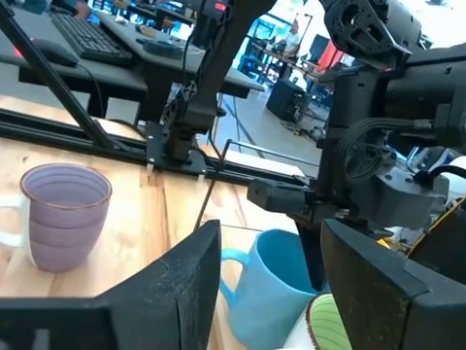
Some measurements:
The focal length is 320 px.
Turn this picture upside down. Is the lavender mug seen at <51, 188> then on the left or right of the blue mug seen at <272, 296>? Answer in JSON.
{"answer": "right"}
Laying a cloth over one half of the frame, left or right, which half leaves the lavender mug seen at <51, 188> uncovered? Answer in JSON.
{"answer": "right"}
